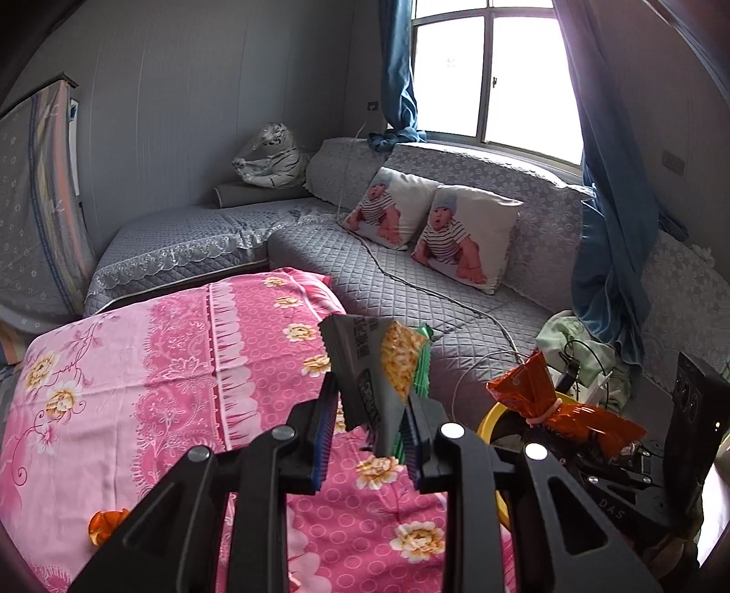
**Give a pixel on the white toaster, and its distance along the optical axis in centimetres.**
This photo doesn't show any white toaster.

